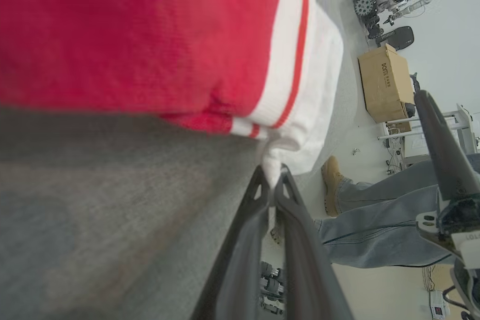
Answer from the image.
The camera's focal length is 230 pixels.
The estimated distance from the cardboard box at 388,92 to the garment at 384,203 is 1.63 m.
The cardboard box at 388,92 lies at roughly 1.91 m from the camera.
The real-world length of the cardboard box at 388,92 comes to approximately 0.67 m.
